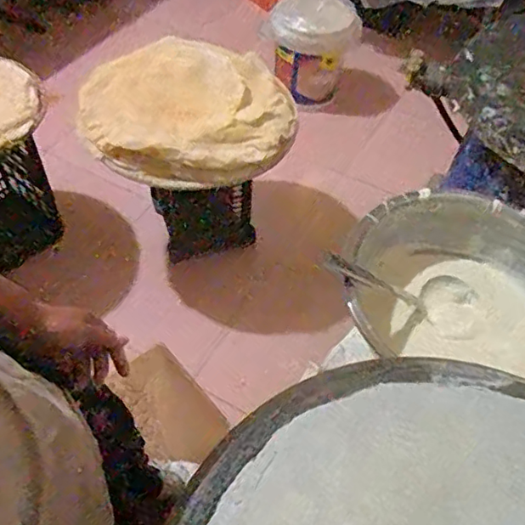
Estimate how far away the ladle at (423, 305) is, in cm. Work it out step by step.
Endpoints: (328, 254), (471, 335)
Real size ≈ 27.8 cm
Apparent size = sqrt((471 - 328)^2 + (335 - 254)^2) = 164 px
Focal length ≈ 560 px
Distance from the camera = focal length * real size / apparent size = 560 * 27.8 / 164 = 94.9 cm
